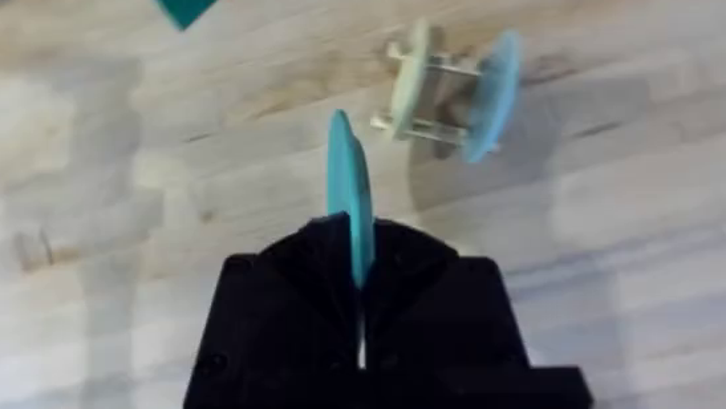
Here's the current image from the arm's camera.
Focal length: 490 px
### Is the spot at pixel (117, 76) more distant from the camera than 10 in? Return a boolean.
True

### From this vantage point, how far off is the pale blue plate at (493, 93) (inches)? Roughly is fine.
About 16 in.

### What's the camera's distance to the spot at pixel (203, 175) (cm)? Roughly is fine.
52 cm from the camera.

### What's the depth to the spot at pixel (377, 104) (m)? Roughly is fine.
About 0.49 m.

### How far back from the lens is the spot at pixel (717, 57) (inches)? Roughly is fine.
It's 18 in away.

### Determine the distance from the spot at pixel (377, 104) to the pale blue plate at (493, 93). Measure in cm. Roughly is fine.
Looks like 13 cm.

